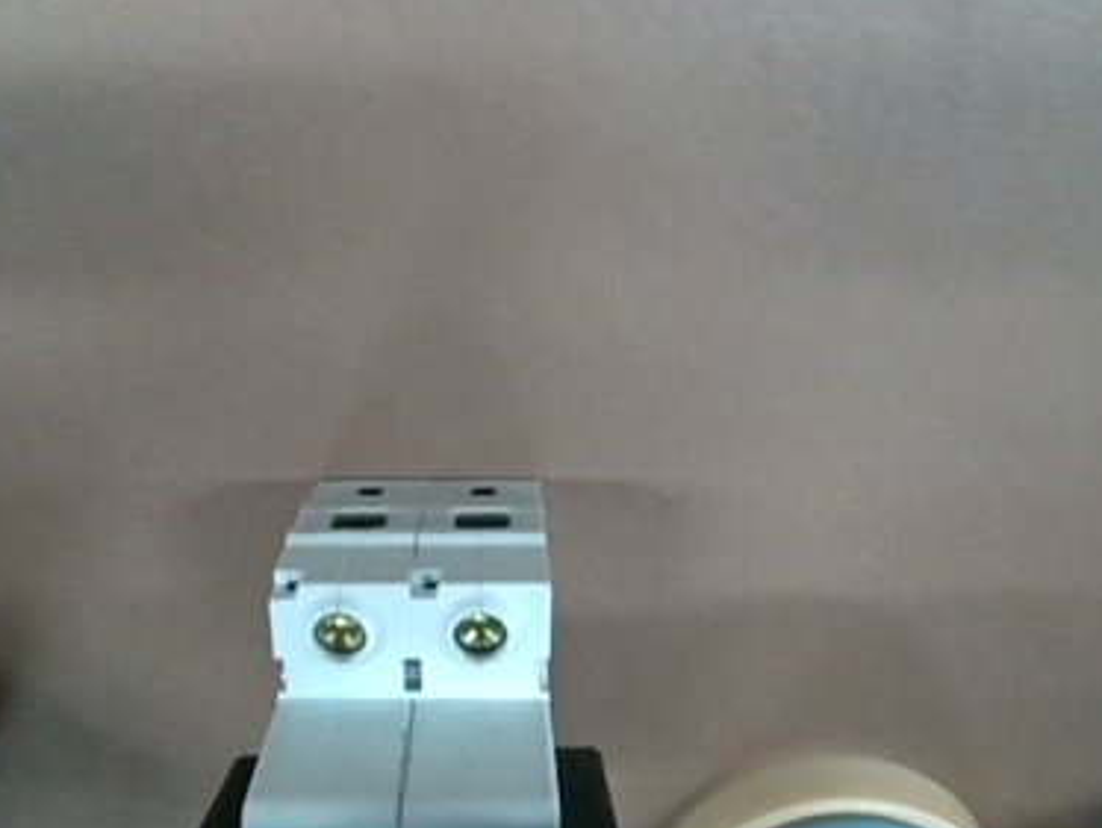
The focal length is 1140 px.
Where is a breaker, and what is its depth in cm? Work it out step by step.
Pixel: (402, 820)
Edge pixels: (251, 789), (555, 789)
Apparent size = 555 - 251 = 304 px
Real size ≈ 3.5 cm
Distance from the camera = focal length · real size / apparent size = 1140 · 3.5 / 304 = 13.1 cm
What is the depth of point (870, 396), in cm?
17.9
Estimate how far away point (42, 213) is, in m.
0.172
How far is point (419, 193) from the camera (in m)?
0.170
